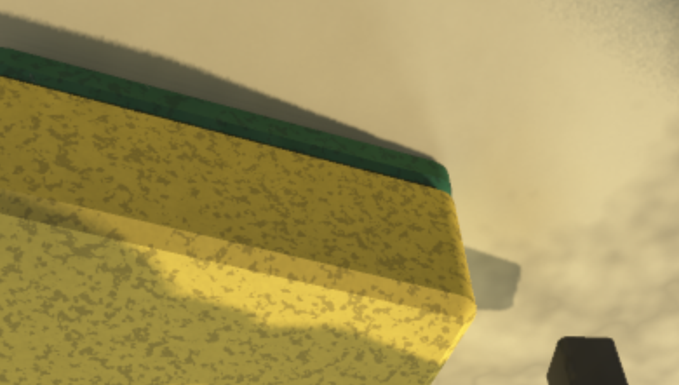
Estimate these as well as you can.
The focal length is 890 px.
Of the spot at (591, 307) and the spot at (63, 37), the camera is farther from the spot at (591, 307).
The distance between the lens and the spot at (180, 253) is 10cm.
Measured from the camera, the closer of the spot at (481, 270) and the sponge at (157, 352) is the sponge at (157, 352).
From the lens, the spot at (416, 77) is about 13cm away.
